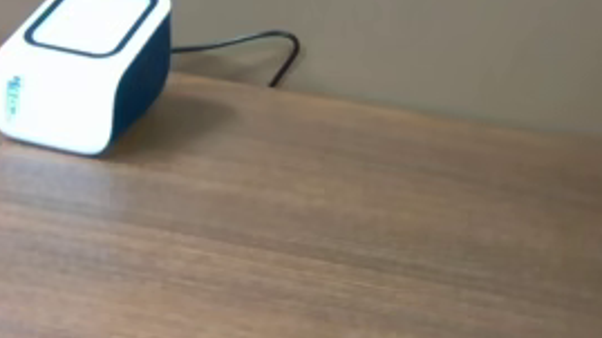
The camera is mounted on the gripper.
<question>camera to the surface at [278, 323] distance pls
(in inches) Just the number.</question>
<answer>14.9</answer>
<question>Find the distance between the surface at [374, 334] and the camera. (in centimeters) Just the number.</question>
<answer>37.4</answer>
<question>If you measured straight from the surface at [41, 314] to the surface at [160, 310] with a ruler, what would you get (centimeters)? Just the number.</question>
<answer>5.5</answer>
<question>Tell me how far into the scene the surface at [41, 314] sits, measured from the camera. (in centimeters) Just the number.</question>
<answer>37.3</answer>
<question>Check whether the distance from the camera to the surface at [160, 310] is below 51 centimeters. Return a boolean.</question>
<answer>true</answer>
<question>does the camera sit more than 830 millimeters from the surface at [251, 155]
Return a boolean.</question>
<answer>false</answer>
